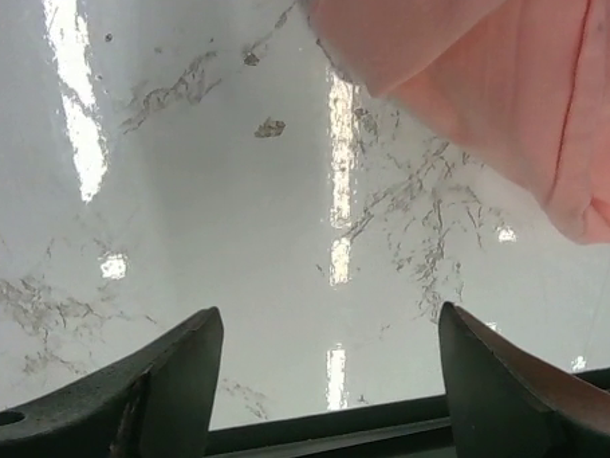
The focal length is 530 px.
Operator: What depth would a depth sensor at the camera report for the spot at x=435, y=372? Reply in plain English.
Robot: Its depth is about 25.6 cm.
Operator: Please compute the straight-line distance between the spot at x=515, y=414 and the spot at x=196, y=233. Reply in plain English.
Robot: Just about 14.4 cm.
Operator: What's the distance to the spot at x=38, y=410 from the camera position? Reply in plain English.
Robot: Maybe 8.0 cm.
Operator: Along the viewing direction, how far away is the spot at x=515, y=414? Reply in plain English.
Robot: The spot at x=515, y=414 sits about 8.3 cm away.
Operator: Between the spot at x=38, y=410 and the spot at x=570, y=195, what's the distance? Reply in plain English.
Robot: Estimated: 16.7 cm.
